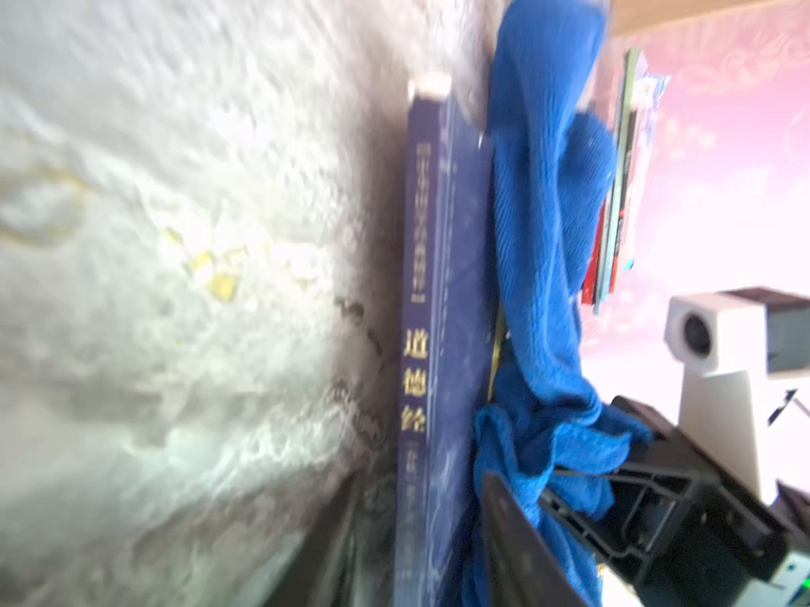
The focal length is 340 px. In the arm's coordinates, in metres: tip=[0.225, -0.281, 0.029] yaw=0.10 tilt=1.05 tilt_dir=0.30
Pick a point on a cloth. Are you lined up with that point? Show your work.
Cloth: pixel (549, 424)
Where the gripper would land, going straight down: (371, 465)
Offset right in the picture ≈ 0.064 m
Offset up in the picture ≈ -0.011 m (measured in the arm's xy plane; from this camera angle, the point appears above the landing spot)
Picture right, in the arm's axes = (cos(yaw), sin(yaw)) = (cos(0.10), sin(0.10)) = (0.995, 0.100)
Picture up, in the arm's axes = (-sin(yaw), cos(yaw)) = (-0.100, 0.995)
Move = offset right * picture right + offset up * picture up = 0.064 * (0.995, 0.100) + (-0.011) * (-0.100, 0.995) = (0.065, -0.005) m
New position = tip + move = (0.225, -0.281) + (0.065, -0.005) = (0.290, -0.286) m
Length of the move = sqrt(0.065^2 + (-0.005)^2) = 0.065 m
Lined up (within 0.02 m)? 0.065 >= 0.02, so no
